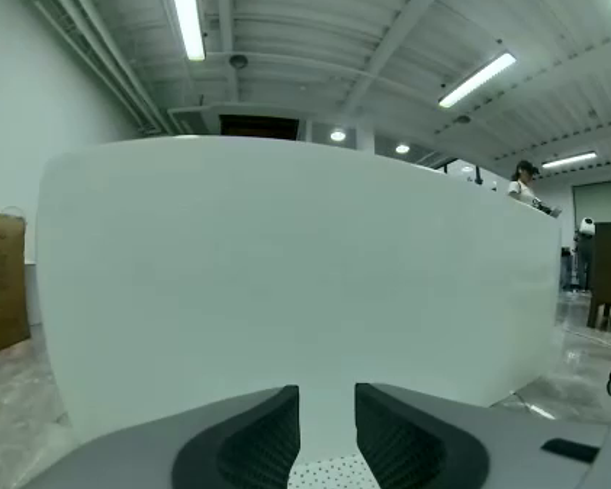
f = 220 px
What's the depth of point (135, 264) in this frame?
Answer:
27.2 centimeters
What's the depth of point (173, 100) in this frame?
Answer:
289.5 centimeters
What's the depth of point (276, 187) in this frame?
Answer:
31.3 centimeters
